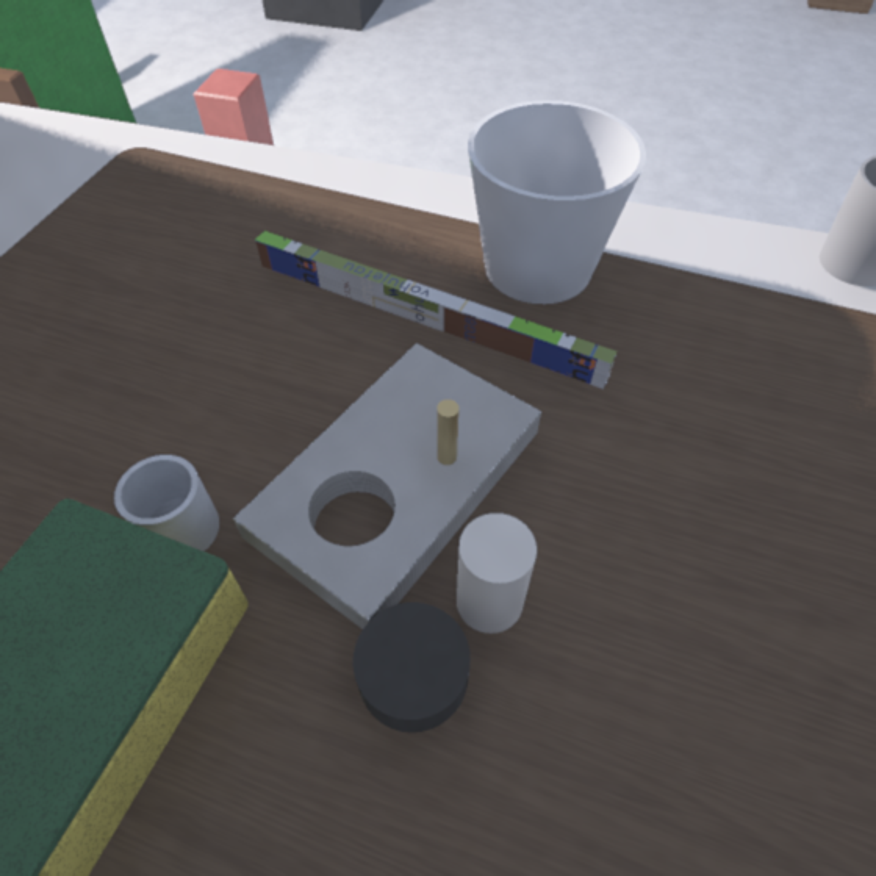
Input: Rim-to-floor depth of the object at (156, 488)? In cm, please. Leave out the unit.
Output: 2.9
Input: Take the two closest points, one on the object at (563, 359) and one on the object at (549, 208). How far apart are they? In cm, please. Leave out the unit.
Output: 2.8
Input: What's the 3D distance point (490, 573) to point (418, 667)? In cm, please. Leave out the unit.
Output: 4.4
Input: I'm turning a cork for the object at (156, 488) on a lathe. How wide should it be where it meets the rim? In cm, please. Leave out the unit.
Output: 2.7
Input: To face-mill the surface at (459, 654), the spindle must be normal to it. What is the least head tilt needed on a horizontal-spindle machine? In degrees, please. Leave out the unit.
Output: 90
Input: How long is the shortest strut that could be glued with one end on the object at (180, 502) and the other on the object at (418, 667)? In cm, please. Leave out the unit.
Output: 8.2
